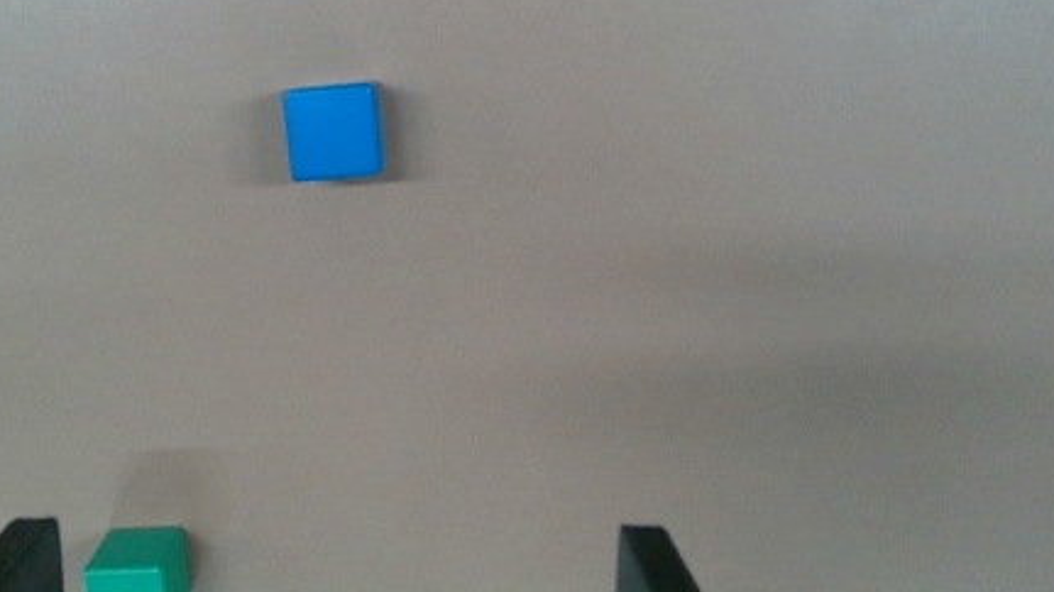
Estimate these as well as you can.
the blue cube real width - 5.2 centimeters
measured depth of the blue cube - 51.6 centimeters
